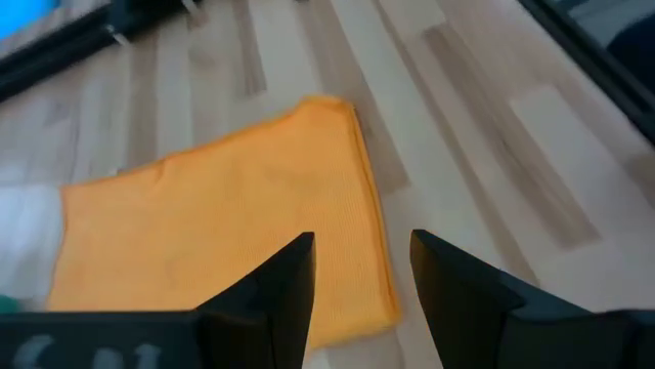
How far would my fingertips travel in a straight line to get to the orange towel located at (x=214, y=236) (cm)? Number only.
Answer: 19.0
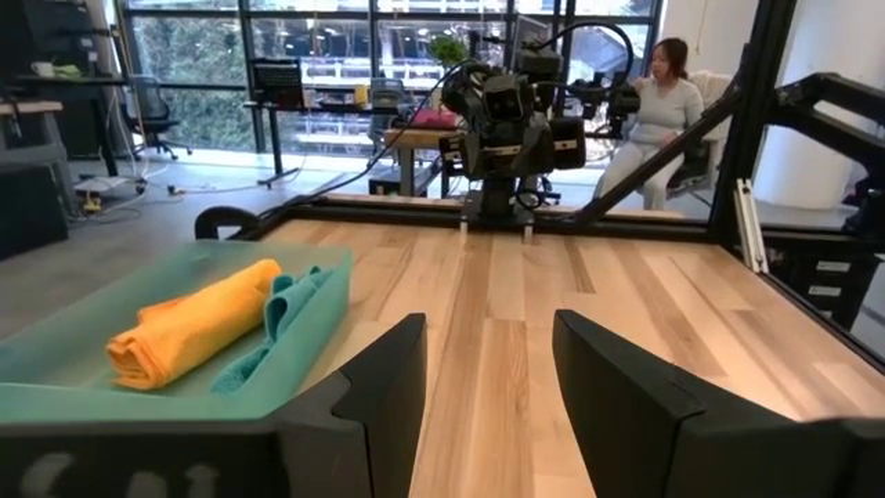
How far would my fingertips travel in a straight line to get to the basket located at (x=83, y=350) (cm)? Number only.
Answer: 42.5
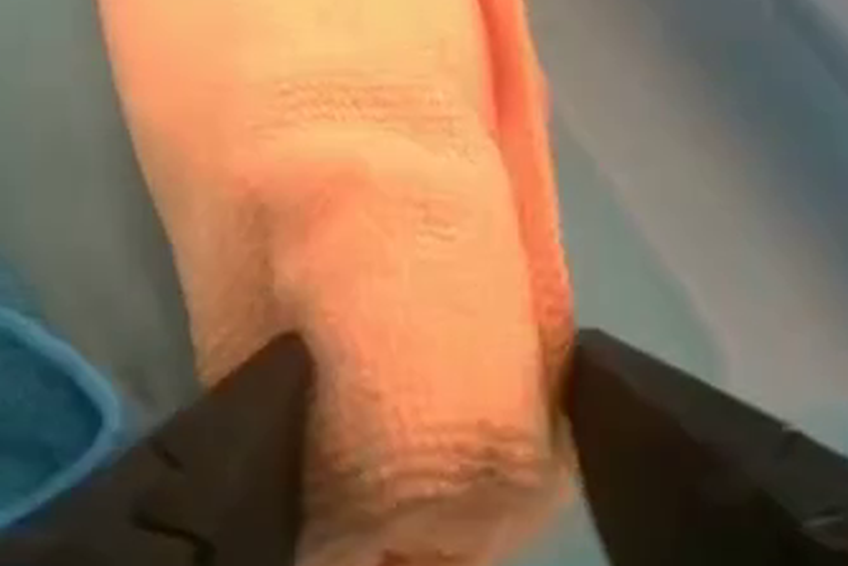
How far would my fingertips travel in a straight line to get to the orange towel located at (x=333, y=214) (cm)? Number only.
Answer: 2.4
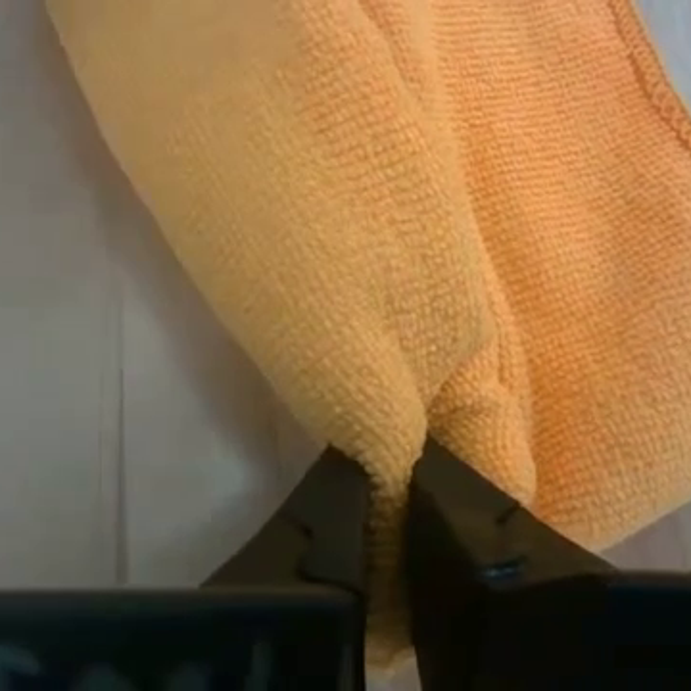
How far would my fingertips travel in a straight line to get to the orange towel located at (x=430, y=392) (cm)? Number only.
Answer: 1.8
